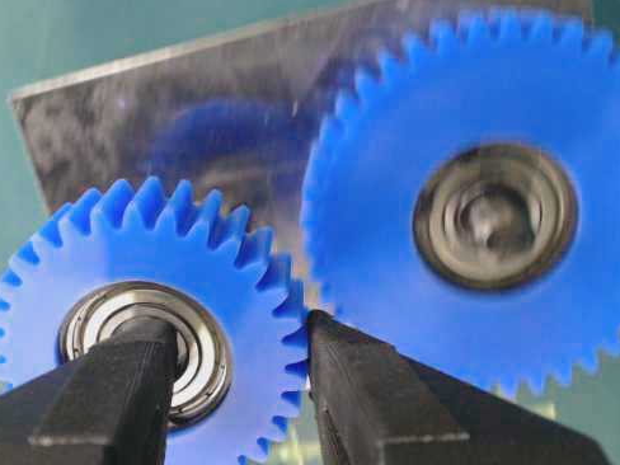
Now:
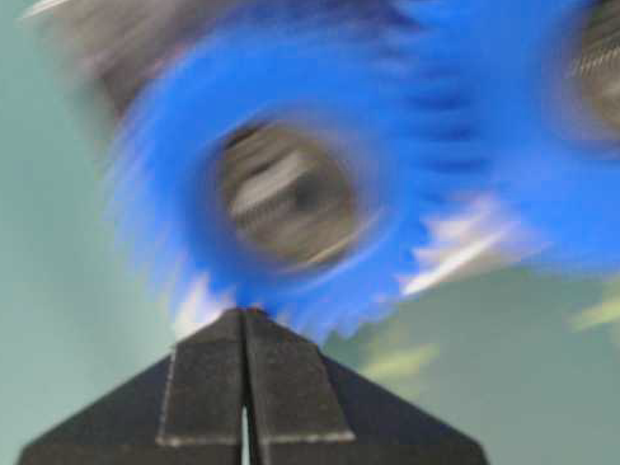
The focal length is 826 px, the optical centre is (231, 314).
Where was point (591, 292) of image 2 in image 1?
hidden
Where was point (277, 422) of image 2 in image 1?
on the gripper
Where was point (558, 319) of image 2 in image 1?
hidden
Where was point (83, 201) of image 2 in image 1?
hidden
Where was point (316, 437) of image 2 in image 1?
on the gripper
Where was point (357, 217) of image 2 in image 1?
hidden
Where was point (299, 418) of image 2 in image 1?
on the gripper
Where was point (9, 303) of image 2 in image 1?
out of view
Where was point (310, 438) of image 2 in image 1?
on the gripper
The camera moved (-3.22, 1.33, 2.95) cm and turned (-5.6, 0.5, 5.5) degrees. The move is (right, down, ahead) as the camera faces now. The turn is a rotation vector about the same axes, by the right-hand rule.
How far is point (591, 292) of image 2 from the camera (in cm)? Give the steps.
Match in image 1: hidden, so can't triangulate
Depth ≈ 24.4 cm
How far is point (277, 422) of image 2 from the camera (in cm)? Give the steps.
Match in image 1: it moves with the camera, so can't triangulate
Depth ≈ 10.1 cm
